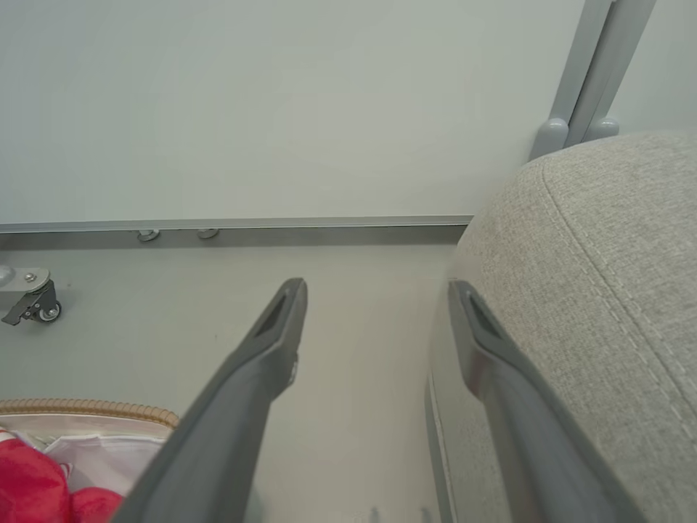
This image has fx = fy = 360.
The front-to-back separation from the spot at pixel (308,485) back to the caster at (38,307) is 14.8 centimeters.
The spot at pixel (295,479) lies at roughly 38.2 centimeters from the camera.
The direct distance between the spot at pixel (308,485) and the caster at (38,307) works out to 47.0 centimeters.
